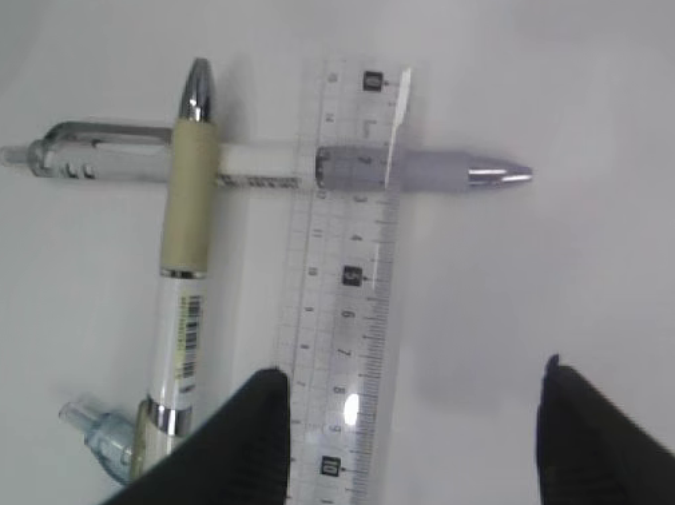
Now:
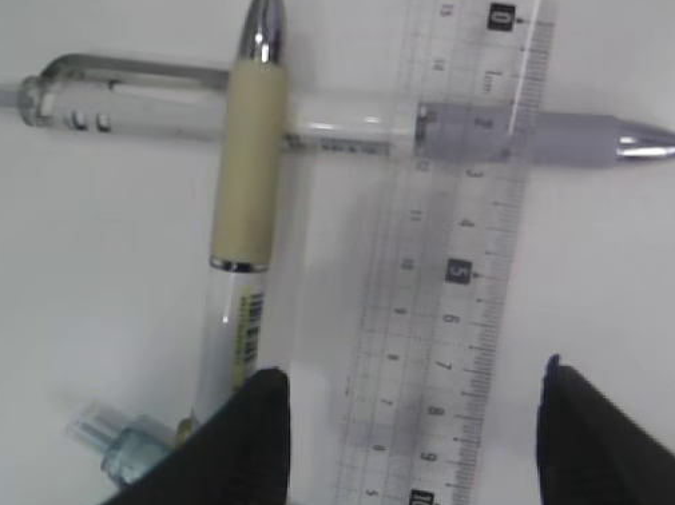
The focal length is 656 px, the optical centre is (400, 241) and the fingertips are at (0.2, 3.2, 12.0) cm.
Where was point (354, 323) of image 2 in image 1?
[274, 320]
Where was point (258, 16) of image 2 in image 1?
[193, 87]
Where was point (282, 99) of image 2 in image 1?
[213, 148]
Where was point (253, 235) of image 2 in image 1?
[191, 249]
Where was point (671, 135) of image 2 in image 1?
[512, 165]
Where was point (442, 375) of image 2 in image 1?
[343, 360]
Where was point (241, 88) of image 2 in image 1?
[180, 141]
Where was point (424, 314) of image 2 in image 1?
[327, 311]
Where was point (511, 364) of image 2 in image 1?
[400, 351]
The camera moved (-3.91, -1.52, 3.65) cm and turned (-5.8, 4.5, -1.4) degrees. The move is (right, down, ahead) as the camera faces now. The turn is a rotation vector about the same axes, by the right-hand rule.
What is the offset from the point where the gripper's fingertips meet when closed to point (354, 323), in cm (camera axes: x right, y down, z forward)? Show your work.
Same point in image 1: (274, 320)
Lens distortion: small
With the camera's turn undone = (274, 320) rotated by (5.8, -4.5, 1.4) degrees = (220, 250)
Shift in x = 220 − 354 = -134 px
Pixels from centre = 220 − 400 = -180 px
Depth = (focal length × move right − pixels from centre × move ahead) ÷ shift = (656 × (-3.91) − (-180) × 3.65) ÷ (-134) = (-2564.96 − (-657)) ÷ (-134) = -1907.96 ÷ (-134) = 14.2 cm
Right of the camera = (x − centre x) × depth ÷ focal length = (354 − 400) × 14.2 ÷ 656 = -1.0 cm
Down from the camera = (y − centre y) × depth ÷ focal length = (323 − 241) × 14.2 ÷ 656 = 1.8 cm
From the fingertips = (right, down, depth) − fingertips = (-1.0, 1.8, 14.2) − (0.2, 3.2, 12.0) = (-1.2, -1.4, 2.2) cm
Is that point where the fingertips would close? no
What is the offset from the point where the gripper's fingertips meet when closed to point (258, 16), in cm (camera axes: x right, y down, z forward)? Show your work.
Same point in image 1: (193, 87)
Lens distortion: small
With the camera's turn undone = (193, 87) rotated by (5.8, -4.5, 1.4) degrees = (132, 3)
Shift in x = 132 − 258 = -126 px
Pixels from centre = 132 − 400 = -268 px
Depth = (focal length × move right − pixels from centre × move ahead) ÷ shift = (656 × (-3.91) − (-268) × 3.65) ÷ (-126) = (-2564.96 − (-978.2)) ÷ (-126) = -1586.76 ÷ (-126) = 12.6 cm
Right of the camera = (x − centre x) × depth ÷ focal length = (258 − 400) × 12.6 ÷ 656 = -2.7 cm
Down from the camera = (y − centre y) × depth ÷ focal length = (16 − 241) × 12.6 ÷ 656 = -4.3 cm
From the fingertips = (right, down, depth) − fingertips = (-2.7, -4.3, 12.6) − (0.2, 3.2, 12.0) = (-2.9, -7.5, 0.6) cm
Is that point where the fingertips would close? no
